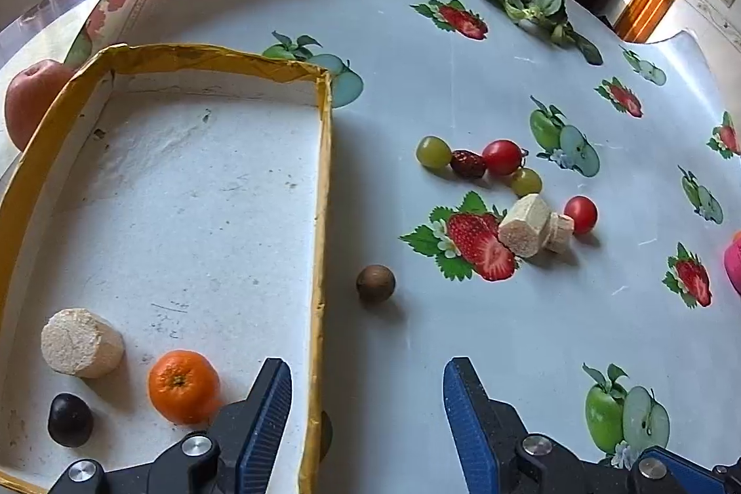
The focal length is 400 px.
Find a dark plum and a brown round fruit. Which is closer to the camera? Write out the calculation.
Dark plum: at (70, 419), depth ≈ 14.5 cm
Brown round fruit: at (377, 285), depth ≈ 22.1 cm
Depths: 14.5 < 22.1
Closer to the camera: dark plum
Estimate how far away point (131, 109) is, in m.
0.256
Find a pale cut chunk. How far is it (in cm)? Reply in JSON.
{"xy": [82, 342], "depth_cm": 15.6}
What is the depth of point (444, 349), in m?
0.232
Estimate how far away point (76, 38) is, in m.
0.240
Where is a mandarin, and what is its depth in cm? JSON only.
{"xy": [185, 386], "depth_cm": 16.1}
